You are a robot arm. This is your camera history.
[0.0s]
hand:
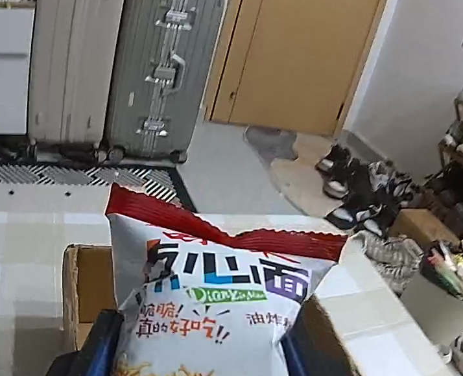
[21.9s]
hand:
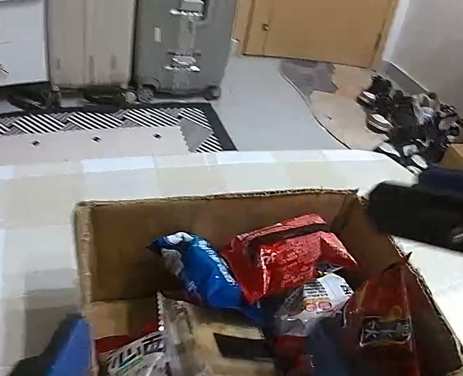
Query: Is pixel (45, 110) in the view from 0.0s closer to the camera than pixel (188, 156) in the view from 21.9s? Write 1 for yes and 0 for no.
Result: 0
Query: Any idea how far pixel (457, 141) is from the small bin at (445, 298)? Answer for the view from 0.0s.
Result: 1.07 metres
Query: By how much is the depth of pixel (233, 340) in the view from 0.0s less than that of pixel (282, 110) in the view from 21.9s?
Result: 1.60 metres
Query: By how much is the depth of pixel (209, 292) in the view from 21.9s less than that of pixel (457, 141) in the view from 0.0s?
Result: 1.51 metres
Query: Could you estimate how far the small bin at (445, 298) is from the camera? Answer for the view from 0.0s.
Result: 0.98 metres
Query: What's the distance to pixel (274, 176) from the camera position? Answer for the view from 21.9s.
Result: 0.47 metres
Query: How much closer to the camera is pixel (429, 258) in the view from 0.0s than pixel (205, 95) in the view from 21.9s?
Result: 0.53 metres
